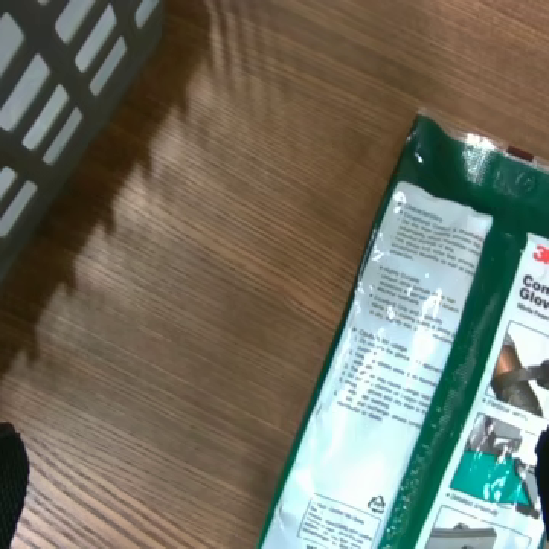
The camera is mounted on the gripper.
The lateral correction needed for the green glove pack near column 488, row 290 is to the right.
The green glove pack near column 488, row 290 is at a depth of twenty-four centimetres.
